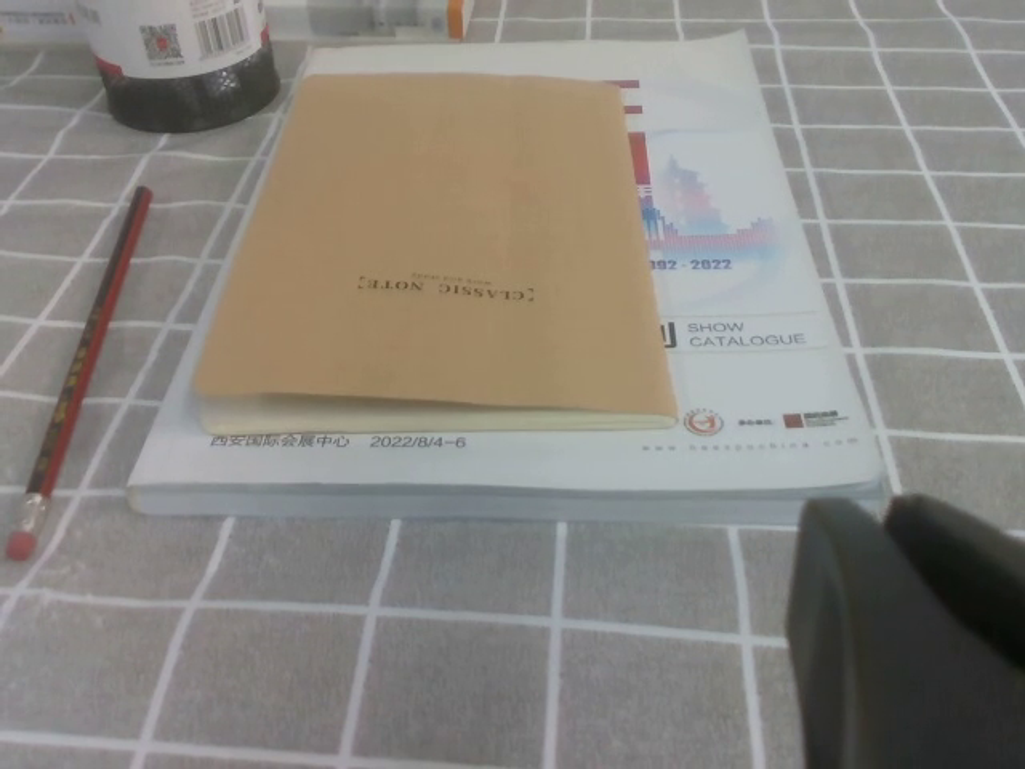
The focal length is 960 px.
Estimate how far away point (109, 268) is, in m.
0.371
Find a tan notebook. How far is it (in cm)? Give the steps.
Pixel: (439, 271)
Edge pixels: (236, 255), (646, 249)
Span in the image = √((646 - 236)² + (255 - 249)²) = 410 px
True span ≈ 14.3 cm
Distance = focal length × true span / span in the image = 960 × 14.3 / 410 = 33.5 cm
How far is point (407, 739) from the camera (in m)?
0.232
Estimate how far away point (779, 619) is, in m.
0.253
